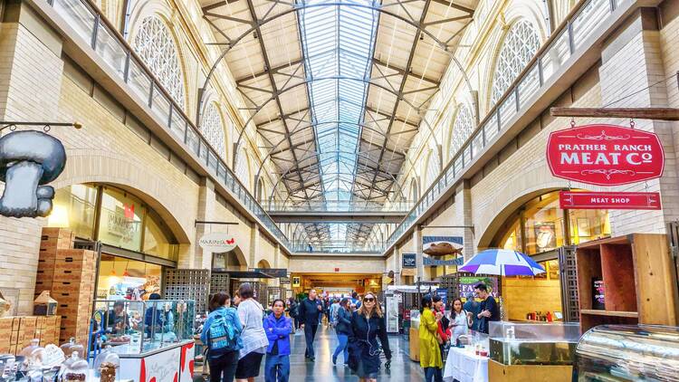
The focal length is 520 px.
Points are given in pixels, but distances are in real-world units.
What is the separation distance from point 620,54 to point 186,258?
12.4 meters

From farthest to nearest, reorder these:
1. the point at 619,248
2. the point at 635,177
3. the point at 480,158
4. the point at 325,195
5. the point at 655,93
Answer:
the point at 325,195
the point at 480,158
the point at 655,93
the point at 635,177
the point at 619,248

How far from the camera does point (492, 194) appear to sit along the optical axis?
1420cm

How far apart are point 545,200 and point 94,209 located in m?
10.2

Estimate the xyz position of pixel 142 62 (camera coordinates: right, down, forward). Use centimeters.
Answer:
(-427, -280, 1116)

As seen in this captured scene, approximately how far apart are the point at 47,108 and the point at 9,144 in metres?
3.60

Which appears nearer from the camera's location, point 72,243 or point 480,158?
point 72,243

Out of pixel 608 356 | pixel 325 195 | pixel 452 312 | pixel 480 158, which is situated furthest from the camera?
pixel 325 195

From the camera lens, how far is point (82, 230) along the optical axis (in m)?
10.2

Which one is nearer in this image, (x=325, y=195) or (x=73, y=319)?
(x=73, y=319)

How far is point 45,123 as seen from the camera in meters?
5.07

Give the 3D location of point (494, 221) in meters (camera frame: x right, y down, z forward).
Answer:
(4.31, 0.84, 14.31)

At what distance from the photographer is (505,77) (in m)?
14.9

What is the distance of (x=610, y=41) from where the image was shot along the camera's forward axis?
7.86m

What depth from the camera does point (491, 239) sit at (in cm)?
1562

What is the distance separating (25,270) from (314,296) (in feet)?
23.9

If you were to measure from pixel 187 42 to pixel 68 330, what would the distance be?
440 inches

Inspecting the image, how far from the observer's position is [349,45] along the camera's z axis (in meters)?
22.7

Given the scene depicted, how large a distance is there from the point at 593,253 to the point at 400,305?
17599mm

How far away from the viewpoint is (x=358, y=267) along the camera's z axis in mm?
41188

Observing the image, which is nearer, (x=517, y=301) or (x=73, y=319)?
(x=73, y=319)

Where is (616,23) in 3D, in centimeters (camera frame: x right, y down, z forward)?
(407, -245, 756)

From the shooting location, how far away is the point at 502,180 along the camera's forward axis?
13.4m
